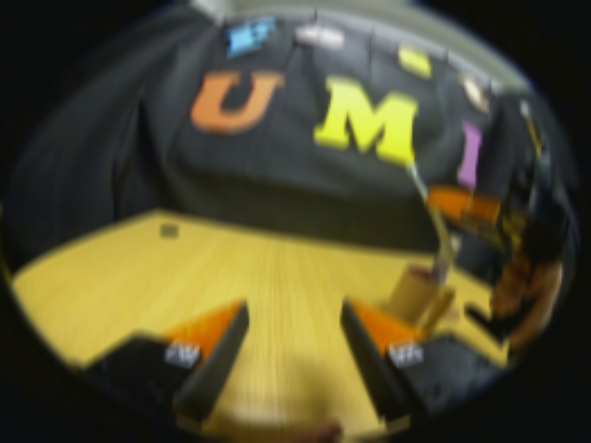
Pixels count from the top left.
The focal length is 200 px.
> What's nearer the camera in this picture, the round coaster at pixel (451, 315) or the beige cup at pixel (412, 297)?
beige cup
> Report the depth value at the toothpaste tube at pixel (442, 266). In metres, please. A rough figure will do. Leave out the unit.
0.19
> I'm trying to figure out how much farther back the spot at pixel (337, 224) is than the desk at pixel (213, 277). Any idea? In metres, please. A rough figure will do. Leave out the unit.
0.31
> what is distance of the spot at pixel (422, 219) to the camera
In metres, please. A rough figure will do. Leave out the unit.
0.60
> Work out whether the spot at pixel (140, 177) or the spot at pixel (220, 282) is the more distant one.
spot at pixel (140, 177)
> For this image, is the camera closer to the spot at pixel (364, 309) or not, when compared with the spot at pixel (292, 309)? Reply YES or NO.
YES
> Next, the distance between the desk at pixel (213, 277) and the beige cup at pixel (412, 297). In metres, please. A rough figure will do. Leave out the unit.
0.30
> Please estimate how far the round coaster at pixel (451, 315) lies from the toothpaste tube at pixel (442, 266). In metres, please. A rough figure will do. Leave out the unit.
0.20
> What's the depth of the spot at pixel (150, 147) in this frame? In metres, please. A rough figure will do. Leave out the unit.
0.47
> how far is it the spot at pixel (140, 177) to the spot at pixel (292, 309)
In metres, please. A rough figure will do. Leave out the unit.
0.65
